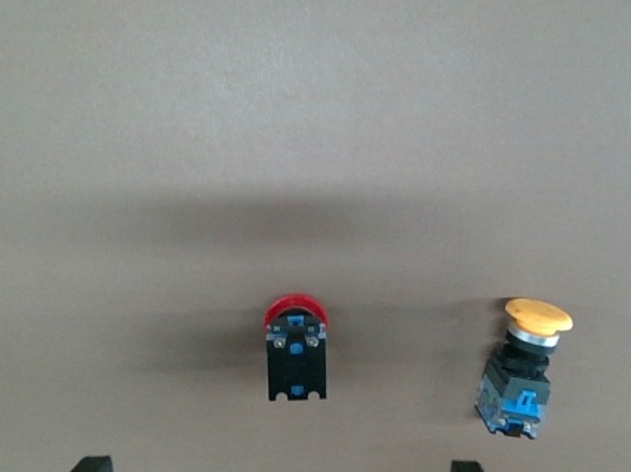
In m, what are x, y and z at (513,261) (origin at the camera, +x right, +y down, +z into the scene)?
(0.124, 0.016, 0.357)

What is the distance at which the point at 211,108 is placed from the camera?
334mm

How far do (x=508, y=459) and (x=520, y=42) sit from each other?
0.883ft

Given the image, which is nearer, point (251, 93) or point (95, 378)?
point (251, 93)

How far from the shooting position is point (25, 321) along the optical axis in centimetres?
34.8

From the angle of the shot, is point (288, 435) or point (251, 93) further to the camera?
point (288, 435)

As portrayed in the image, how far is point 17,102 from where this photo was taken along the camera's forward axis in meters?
0.328

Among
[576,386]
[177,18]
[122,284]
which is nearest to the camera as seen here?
[177,18]

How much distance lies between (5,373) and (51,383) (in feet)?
0.093

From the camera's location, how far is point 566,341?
36.8 cm

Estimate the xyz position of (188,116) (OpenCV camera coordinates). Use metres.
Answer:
(-0.073, -0.069, 0.334)

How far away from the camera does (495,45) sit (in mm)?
336

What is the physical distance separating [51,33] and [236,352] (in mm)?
212

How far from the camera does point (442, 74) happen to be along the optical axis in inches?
13.27

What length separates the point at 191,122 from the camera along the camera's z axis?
13.18 inches

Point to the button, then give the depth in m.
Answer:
(298, 346), 0.286 m

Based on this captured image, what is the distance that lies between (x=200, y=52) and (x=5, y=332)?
20.6cm

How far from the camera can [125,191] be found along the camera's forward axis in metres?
0.339
